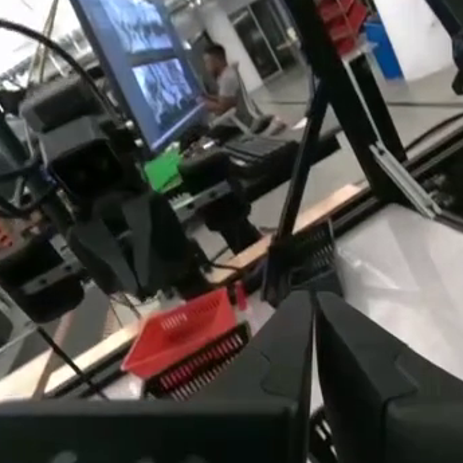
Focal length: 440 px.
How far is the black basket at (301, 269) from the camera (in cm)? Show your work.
Actual span ≈ 11.0 cm
Edge pixels: (264, 268), (336, 257)
Span in the image = √((336 - 264)² + (268 - 257)²) = 73 px
Distance from the camera = focal length · actual span / span in the image = 440 · 11.0 / 73 = 66.3 cm
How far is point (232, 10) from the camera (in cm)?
461.9
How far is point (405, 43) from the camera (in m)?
3.95
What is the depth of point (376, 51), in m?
4.39
